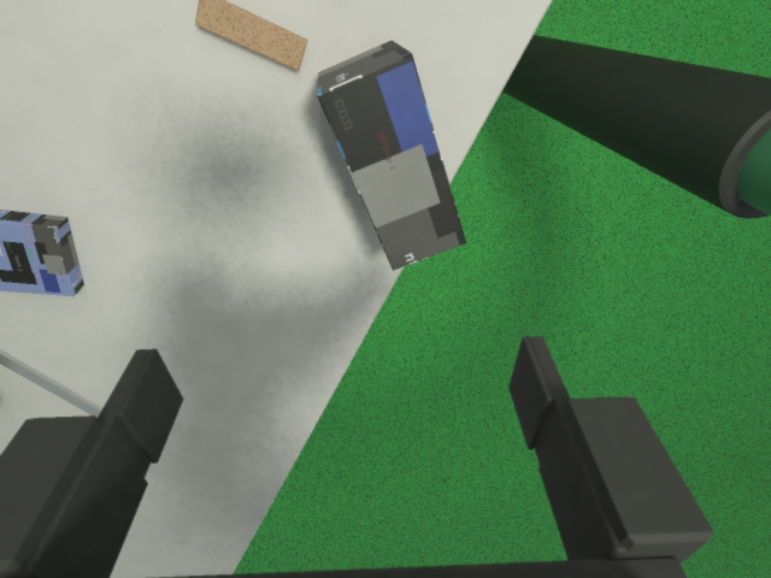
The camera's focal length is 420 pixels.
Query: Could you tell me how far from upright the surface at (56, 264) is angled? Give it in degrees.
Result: 90°
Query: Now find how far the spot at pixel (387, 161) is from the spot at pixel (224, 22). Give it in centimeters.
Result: 11.2 cm
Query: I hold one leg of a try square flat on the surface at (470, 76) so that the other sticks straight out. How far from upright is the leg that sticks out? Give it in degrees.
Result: 0°
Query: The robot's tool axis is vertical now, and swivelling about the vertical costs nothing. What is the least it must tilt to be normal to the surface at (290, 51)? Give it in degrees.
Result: 0°
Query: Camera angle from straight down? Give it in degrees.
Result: 36°
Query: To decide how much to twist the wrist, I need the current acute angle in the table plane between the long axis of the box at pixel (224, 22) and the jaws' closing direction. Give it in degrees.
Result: 25°
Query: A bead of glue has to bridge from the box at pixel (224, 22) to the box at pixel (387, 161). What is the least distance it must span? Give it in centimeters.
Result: 1.0 cm
